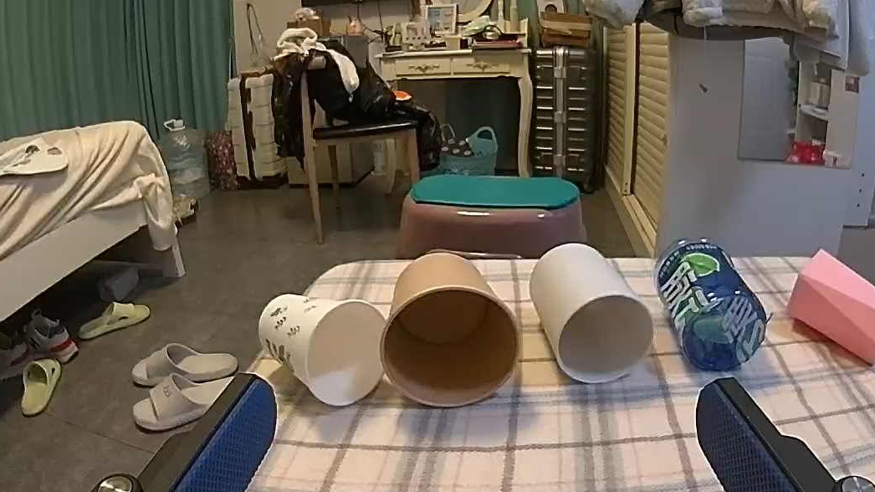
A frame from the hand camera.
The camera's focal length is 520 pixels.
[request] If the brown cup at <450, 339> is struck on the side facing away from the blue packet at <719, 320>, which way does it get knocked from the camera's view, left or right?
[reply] right
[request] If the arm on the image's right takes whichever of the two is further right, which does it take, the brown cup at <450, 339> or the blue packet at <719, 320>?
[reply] the blue packet
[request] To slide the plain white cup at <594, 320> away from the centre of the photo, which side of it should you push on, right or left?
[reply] left
